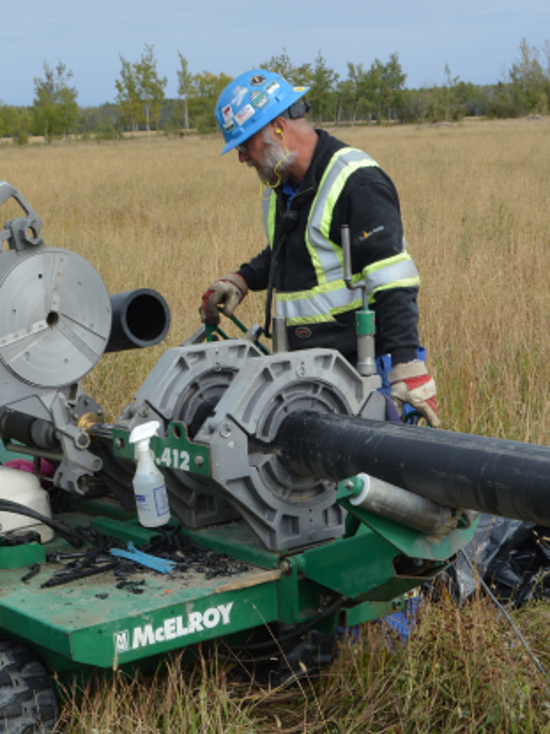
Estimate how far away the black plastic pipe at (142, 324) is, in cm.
384.8
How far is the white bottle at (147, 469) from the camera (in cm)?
299.4
